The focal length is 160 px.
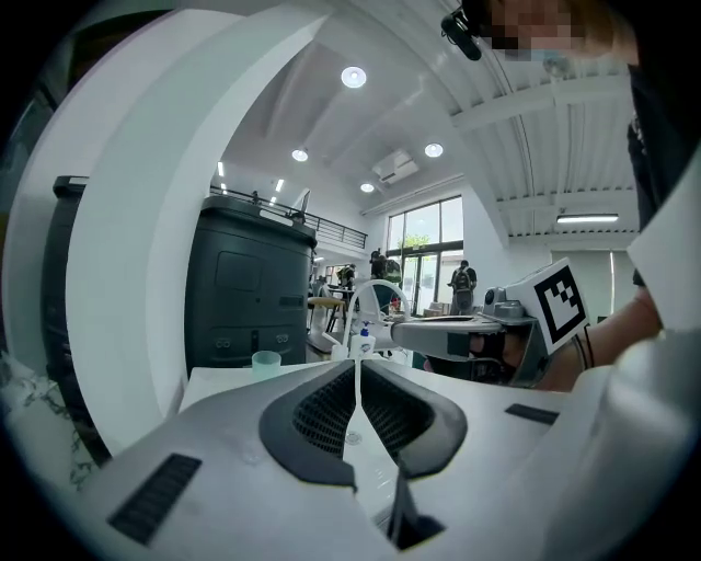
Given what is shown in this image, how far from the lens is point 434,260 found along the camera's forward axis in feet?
17.148

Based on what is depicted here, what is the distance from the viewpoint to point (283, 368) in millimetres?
478

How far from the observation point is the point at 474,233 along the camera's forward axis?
3.905 m

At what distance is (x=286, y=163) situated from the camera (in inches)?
175.44

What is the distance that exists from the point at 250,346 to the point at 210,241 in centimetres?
38.7

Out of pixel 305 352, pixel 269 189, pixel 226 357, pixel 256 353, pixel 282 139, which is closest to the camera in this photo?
pixel 256 353

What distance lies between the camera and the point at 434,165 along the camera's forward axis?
14.329ft

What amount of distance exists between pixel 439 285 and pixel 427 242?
1.539 m

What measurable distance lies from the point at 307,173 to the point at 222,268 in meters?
6.012

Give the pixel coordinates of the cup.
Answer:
(265, 364)

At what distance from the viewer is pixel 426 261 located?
5442 mm

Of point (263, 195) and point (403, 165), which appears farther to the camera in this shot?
point (263, 195)

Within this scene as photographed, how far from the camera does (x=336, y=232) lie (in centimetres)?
630.3

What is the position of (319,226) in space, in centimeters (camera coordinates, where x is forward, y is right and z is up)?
(583.7, -126.0, 201.0)

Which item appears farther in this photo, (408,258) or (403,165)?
(408,258)

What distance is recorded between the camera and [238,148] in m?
3.453

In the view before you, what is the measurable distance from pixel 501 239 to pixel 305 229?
14.621ft

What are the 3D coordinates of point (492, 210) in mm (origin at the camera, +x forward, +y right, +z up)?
(2194, 2348, 1188)
